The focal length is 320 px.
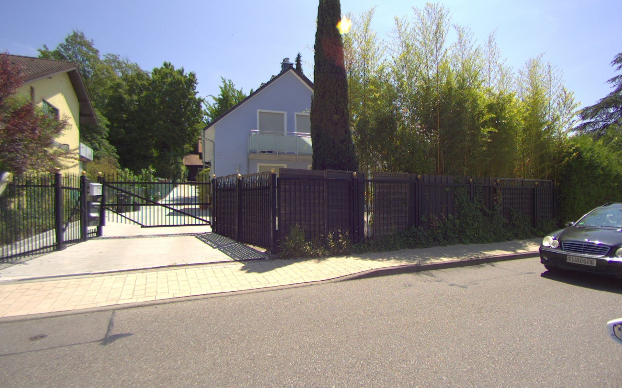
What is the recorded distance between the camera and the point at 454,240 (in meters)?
9.45

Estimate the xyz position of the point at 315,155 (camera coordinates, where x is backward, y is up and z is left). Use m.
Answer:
(-8.92, 1.10, -0.05)

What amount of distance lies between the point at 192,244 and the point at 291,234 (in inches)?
108

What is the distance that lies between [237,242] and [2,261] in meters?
4.62

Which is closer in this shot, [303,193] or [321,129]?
[303,193]

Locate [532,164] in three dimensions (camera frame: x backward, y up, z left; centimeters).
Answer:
(-1231, 117, -845)

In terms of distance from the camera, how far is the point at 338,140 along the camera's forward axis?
8.74 metres

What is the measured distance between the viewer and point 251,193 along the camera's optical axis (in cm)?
796

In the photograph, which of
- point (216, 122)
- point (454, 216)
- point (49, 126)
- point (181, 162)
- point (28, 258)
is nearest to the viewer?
point (28, 258)

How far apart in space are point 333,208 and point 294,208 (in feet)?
3.50

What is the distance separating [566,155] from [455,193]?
5608 millimetres

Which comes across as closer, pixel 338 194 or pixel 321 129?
pixel 338 194

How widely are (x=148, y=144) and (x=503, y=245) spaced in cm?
4874

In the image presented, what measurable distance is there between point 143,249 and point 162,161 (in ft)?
144

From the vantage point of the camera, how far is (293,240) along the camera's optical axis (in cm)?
734

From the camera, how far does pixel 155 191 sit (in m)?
29.7

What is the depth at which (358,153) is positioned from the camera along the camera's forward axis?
968 centimetres

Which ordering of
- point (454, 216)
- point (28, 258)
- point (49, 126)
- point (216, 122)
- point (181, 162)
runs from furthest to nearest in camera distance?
point (181, 162)
point (216, 122)
point (454, 216)
point (49, 126)
point (28, 258)

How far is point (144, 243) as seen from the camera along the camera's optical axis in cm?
804

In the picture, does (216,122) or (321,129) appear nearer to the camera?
(321,129)

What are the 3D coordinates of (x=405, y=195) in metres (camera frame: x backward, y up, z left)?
(-8.98, 0.03, -2.59)

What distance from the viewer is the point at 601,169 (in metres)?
12.9

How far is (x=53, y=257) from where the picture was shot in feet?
21.8
